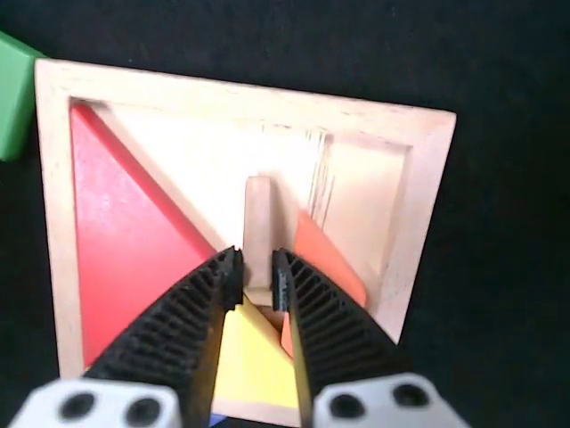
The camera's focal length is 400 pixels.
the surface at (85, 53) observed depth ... 0.12 m.
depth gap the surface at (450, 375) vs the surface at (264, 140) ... 0.02 m.
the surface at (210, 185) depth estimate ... 0.13 m.
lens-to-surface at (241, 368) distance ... 0.15 m.
